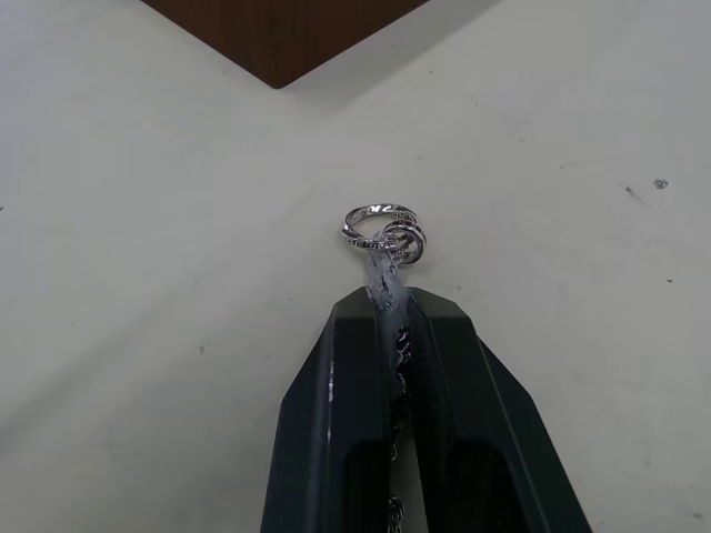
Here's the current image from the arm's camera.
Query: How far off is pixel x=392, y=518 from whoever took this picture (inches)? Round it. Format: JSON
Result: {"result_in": 3}
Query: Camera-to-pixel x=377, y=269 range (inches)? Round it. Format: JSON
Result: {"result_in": 4}
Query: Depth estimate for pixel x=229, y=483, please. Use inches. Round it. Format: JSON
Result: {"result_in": 3}
